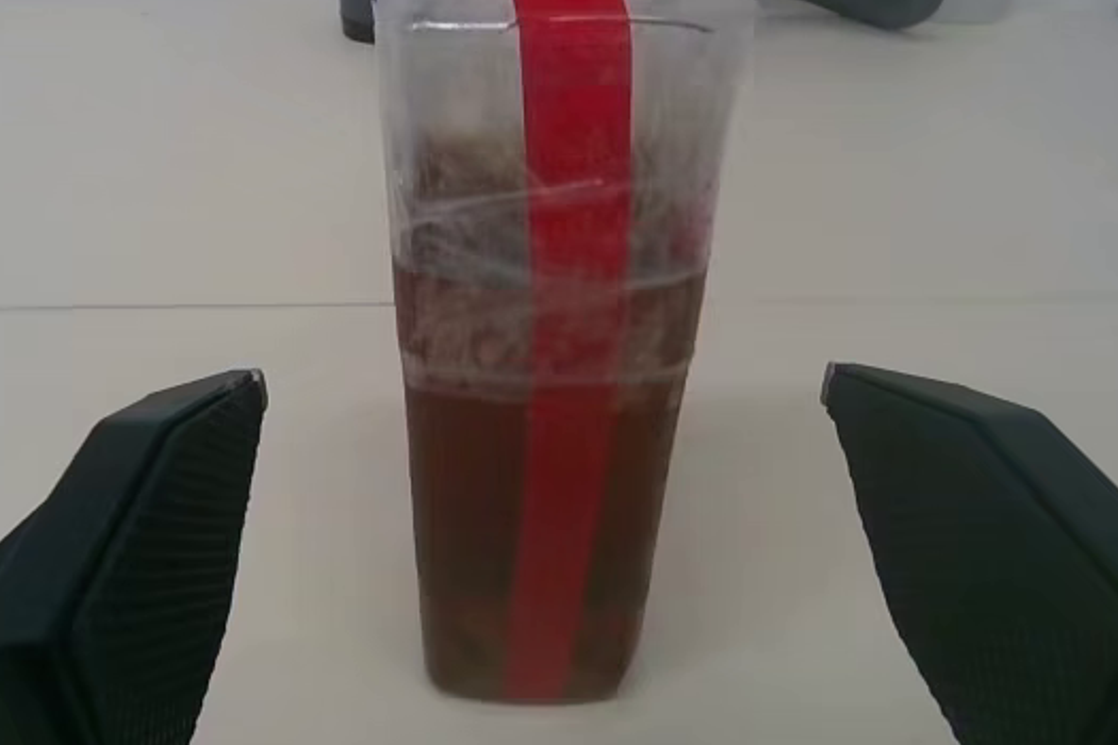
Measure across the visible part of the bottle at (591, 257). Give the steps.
Real size ≈ 4.3 cm
Edges: (392, 257), (708, 257)
Apparent size = 708 − 392 = 316 px
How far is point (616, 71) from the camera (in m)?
0.10
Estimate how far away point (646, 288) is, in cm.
11.5
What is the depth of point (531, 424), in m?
0.12
